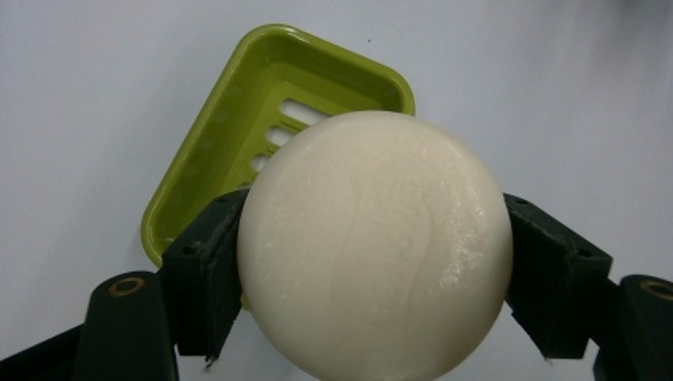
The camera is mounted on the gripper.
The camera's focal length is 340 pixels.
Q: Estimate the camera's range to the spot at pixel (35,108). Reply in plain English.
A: Looks like 19.5 cm.
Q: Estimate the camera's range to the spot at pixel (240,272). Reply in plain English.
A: Looks like 7.6 cm.
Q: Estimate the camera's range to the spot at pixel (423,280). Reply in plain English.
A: Looks like 7.1 cm.
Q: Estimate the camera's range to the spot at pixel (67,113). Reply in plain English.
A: Looks like 19.5 cm.
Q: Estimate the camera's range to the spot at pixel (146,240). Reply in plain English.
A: Looks like 14.5 cm.
